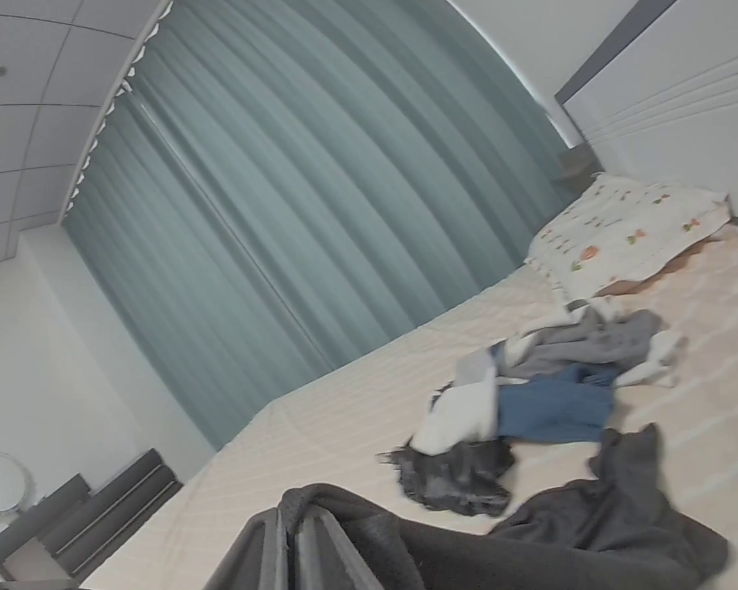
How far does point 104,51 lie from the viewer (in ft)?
5.134

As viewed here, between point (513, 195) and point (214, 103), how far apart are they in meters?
1.728

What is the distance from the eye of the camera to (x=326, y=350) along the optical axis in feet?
6.841

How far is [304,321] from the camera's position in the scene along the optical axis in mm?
2067

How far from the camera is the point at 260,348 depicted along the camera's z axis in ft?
7.298

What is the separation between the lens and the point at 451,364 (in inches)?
37.29

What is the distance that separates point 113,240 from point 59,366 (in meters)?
1.275

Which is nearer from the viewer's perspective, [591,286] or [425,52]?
[591,286]

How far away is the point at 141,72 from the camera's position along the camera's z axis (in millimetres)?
1831

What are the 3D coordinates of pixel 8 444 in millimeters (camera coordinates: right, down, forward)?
(-2728, 1118, 1500)

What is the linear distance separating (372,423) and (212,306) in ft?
5.830

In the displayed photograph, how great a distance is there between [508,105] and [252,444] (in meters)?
1.904

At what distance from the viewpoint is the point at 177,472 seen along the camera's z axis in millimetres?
2339

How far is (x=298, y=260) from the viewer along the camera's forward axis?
196.0 centimetres

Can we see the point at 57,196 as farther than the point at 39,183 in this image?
Yes

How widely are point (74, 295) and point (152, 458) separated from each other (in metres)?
1.659

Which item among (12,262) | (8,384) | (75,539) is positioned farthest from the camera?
(12,262)

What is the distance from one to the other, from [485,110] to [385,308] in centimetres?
110.5

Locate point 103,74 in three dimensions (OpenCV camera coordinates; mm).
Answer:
(-1740, -1659, 1718)

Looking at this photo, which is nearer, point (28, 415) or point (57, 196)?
point (28, 415)

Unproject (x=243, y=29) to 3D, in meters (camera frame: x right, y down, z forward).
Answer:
(-0.619, -1.561, 1.614)

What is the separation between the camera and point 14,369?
1.811 metres

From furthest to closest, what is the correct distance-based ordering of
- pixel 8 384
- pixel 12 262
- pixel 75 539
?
pixel 12 262
pixel 8 384
pixel 75 539
